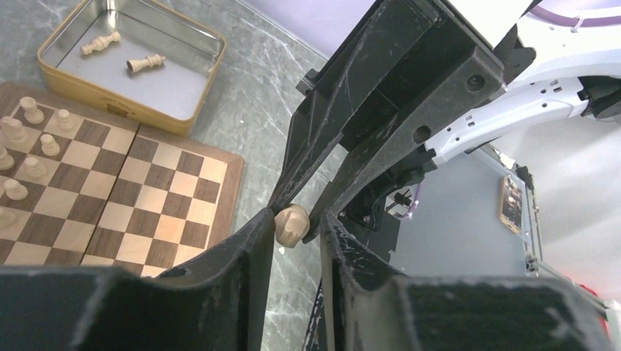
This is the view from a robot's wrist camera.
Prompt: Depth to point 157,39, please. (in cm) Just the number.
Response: 50

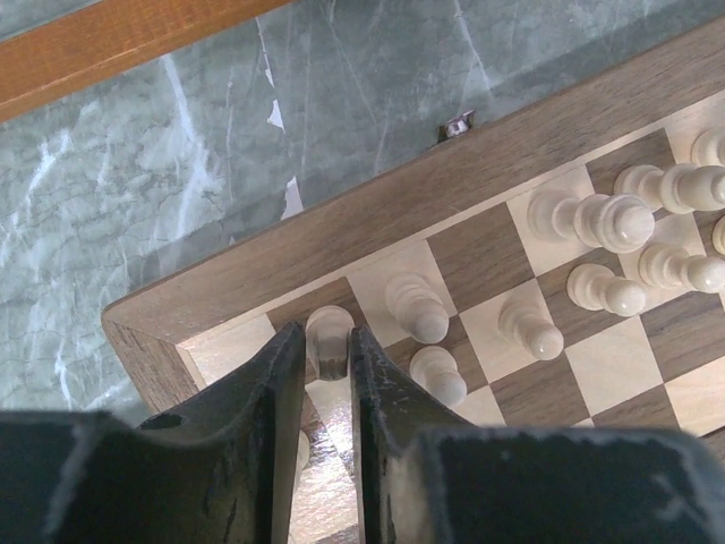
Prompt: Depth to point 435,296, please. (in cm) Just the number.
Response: 17

